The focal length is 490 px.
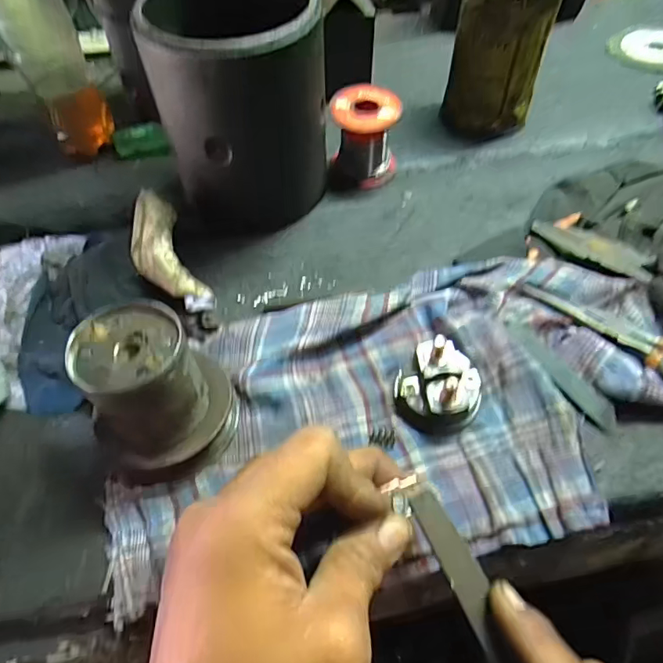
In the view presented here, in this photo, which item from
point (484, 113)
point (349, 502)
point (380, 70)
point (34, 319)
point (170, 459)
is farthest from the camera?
point (380, 70)

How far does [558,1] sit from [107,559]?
45.6 cm

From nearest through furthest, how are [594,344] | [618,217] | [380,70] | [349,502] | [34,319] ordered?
[349,502], [594,344], [34,319], [618,217], [380,70]

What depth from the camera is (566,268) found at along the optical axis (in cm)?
32.2

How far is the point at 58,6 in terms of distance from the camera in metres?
0.359

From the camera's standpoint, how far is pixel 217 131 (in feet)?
0.993

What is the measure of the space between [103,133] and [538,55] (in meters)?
0.361

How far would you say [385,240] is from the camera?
0.366 m

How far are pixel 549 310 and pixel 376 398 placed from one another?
4.77 inches

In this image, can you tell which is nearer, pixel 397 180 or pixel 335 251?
pixel 335 251

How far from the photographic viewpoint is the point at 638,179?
1.279 feet

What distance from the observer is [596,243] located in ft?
1.084

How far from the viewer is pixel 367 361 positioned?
295 mm

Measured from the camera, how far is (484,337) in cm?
28.9

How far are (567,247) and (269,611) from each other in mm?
288

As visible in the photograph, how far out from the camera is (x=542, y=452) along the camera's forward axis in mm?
257

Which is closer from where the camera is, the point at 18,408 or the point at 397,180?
the point at 18,408

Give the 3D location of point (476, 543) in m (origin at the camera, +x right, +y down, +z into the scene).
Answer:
(0.069, 0.101, 0.236)

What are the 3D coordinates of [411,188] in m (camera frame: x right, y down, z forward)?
(0.064, -0.114, 0.394)

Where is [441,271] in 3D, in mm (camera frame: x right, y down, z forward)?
(72, -39, 323)

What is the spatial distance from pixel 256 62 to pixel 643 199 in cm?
30.7

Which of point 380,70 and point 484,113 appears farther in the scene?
point 380,70

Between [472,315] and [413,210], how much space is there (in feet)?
0.388
